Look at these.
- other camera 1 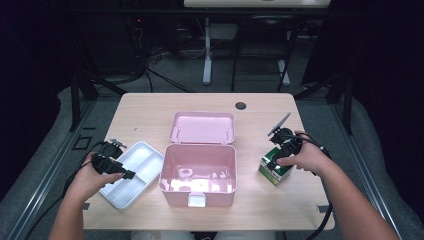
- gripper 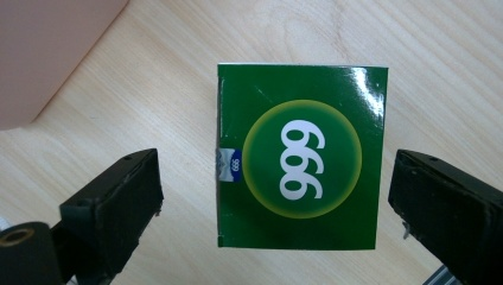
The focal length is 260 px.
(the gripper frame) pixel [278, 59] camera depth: 7in
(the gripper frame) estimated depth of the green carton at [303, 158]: 5in
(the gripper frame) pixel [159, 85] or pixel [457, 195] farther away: pixel [159, 85]
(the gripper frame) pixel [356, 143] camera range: 4in
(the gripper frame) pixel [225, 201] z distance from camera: 5in
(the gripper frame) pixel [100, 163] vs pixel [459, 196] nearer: pixel [459, 196]
